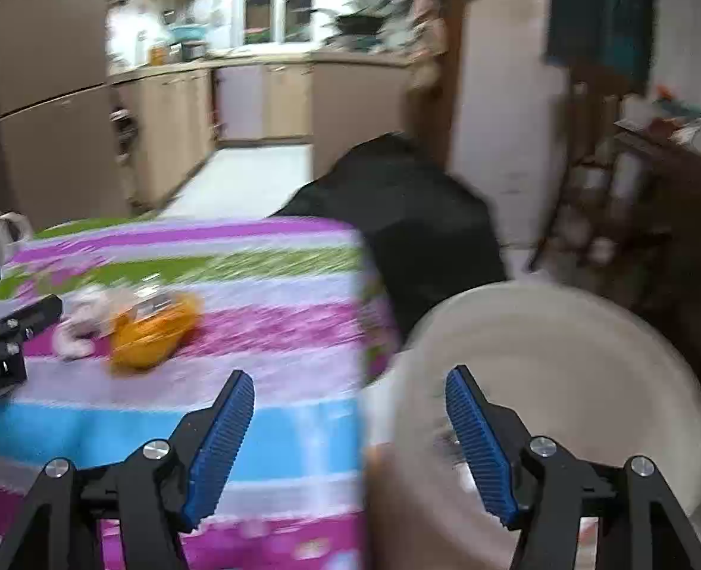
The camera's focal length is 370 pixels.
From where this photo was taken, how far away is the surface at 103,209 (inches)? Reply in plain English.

The surface at 103,209 sits 43.0 in from the camera.

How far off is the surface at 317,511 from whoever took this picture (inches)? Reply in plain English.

The distance from the camera to the surface at 317,511 is 7.6 in.

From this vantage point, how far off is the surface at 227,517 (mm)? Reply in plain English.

Measured from the camera, the surface at 227,517 is 184 mm away.

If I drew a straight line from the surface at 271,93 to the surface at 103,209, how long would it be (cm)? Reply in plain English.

The Euclidean distance from the surface at 271,93 to the surface at 103,209 measures 207.4 cm.

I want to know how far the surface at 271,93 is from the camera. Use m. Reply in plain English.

In camera coordinates, the surface at 271,93 has a depth of 2.682 m.

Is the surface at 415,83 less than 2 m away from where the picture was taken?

yes

